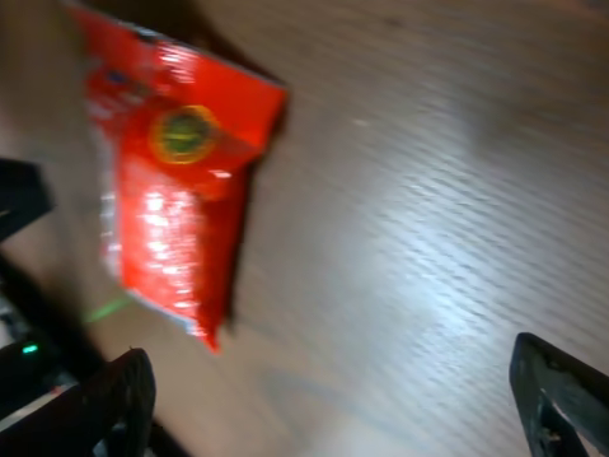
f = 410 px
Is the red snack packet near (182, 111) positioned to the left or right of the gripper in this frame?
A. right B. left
B
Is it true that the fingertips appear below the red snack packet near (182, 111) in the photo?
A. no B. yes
B
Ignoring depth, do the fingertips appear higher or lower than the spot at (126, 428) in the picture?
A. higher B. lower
A
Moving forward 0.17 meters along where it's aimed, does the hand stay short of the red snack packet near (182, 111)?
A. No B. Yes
A
